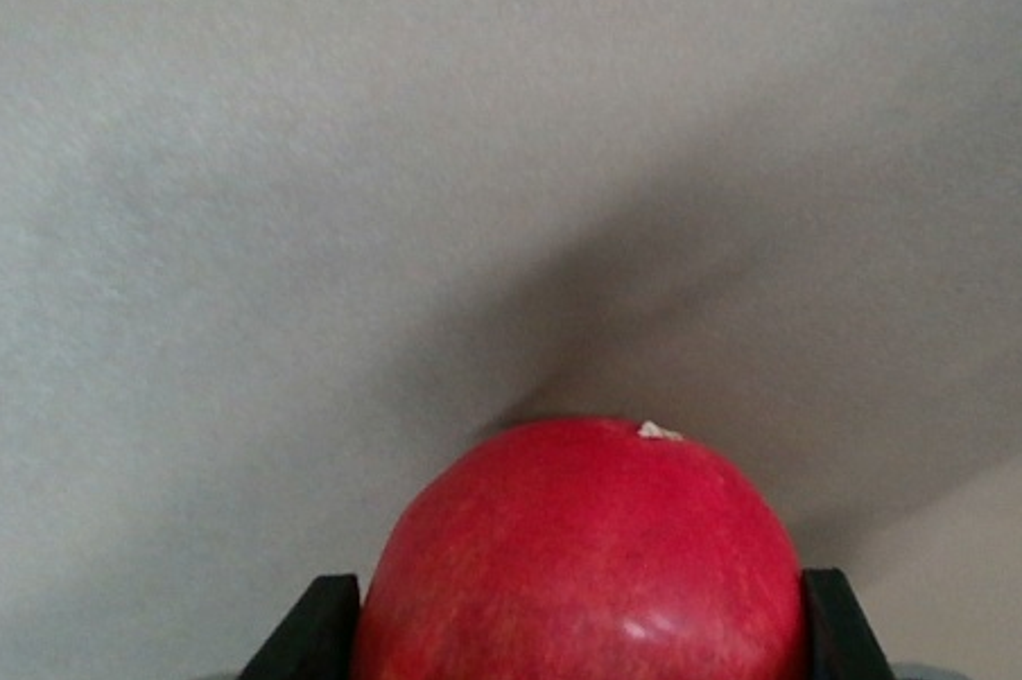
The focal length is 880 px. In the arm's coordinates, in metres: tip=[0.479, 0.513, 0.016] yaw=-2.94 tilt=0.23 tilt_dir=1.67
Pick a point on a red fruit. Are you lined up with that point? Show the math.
Red fruit: pixel (579, 635)
Where the gripper would land: (586, 547)
Gap right in the image ≈ 0.004 m
Gap up in the image ≈ 0.028 m, ignoring height (the point only appears below the landing spot because of the viewpoint)
Image right, in the arm's axes = (cos(yaw), sin(yaw)) = (cos(-2.94), sin(-2.94)) = (-0.980, -0.200)
Image up, in the arm's axes = (-sin(yaw), cos(yaw)) = (0.200, -0.980)
Move = gap right * image right + gap up * image up = 0.004 * (-0.980, -0.200) + 0.028 * (0.200, -0.980) = (0.002, -0.028) m
Goal = tip + move = (0.479, 0.513) + (0.002, -0.028) = (0.481, 0.485) m
Length of the move = sqrt(0.002^2 + (-0.028)^2) = 0.028 m
Lined up (within 0.02 m)? 0.028 >= 0.02, so no
